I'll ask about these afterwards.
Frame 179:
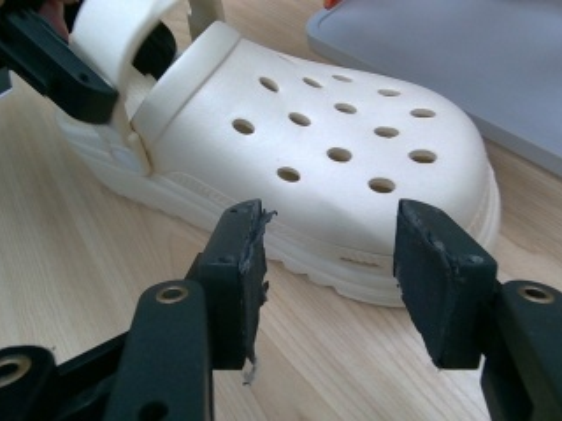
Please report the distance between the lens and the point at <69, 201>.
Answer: 27.7 cm.
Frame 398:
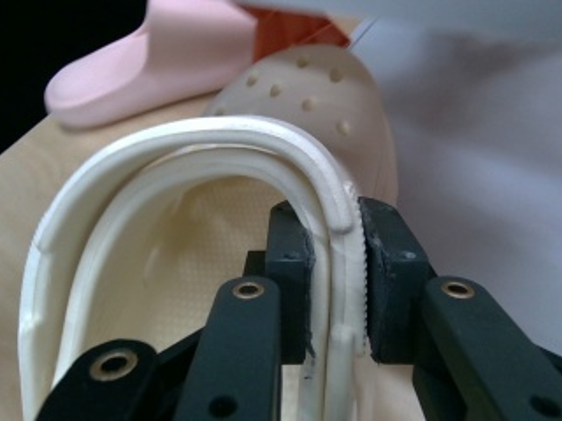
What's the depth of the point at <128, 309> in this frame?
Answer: 13.7 cm.
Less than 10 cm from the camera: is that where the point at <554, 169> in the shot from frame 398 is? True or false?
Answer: False.
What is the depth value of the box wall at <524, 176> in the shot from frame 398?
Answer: 21.5 cm.
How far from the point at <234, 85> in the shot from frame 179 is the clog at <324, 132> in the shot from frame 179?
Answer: 4.4 cm.
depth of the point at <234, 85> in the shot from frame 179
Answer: 16.0 cm.
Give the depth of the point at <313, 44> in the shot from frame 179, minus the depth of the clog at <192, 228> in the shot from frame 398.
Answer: 13.6 cm.
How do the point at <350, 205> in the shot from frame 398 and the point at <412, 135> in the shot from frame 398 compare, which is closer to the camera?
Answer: The point at <350, 205> in the shot from frame 398.
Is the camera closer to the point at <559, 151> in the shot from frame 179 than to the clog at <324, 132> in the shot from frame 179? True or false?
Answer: False.
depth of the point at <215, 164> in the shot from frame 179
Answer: 15.8 cm.
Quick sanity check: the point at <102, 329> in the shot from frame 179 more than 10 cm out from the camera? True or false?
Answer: True.
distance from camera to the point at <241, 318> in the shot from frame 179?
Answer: 7.3 cm.
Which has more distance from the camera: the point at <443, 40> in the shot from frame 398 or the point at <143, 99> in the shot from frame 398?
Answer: The point at <143, 99> in the shot from frame 398.
